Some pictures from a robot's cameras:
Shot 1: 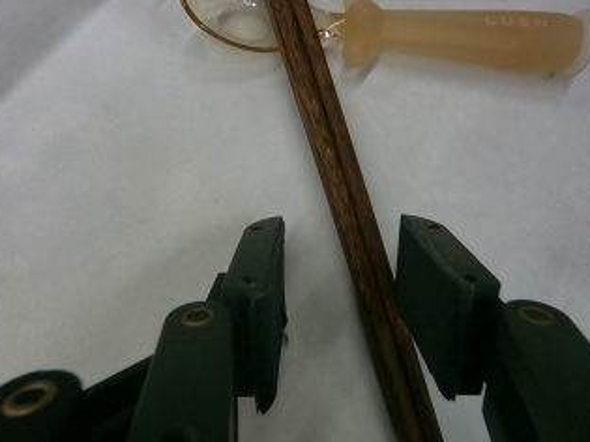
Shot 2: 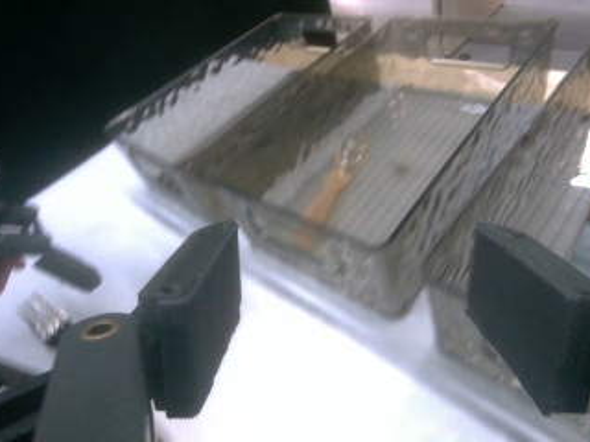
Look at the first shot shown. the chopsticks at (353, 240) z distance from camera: 117 millimetres
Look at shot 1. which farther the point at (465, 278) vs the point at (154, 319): The point at (154, 319)
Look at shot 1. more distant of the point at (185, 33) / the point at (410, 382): The point at (185, 33)
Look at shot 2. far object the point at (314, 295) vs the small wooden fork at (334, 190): The small wooden fork at (334, 190)
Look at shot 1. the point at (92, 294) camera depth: 111 millimetres
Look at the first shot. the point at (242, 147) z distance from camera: 125 millimetres
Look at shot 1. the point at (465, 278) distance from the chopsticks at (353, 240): 48 millimetres
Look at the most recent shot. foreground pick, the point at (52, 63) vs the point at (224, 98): The point at (224, 98)
